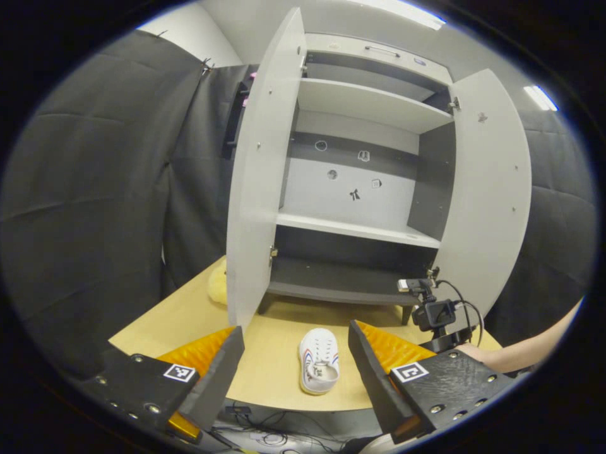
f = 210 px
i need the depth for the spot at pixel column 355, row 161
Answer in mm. Roughly 651 mm.
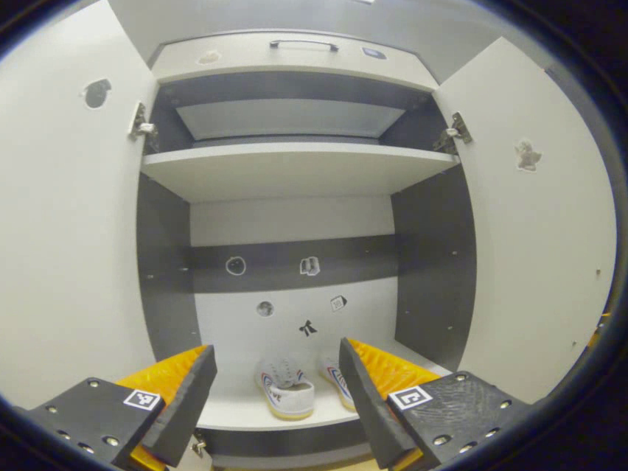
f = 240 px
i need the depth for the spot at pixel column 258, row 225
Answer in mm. Roughly 532 mm.
